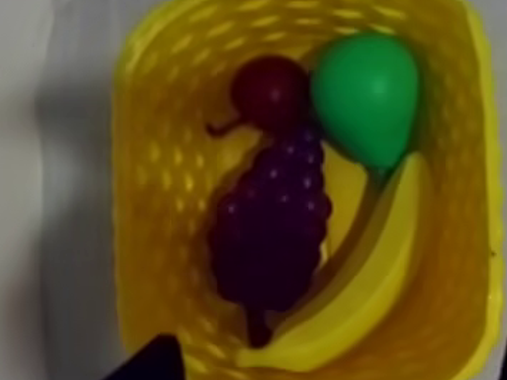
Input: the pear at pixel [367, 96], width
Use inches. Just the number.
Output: 2.4
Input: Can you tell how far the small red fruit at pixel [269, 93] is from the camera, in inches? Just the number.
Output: 12.4
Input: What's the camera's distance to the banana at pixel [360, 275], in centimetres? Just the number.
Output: 31.1
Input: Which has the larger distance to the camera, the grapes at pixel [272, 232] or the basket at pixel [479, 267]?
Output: grapes
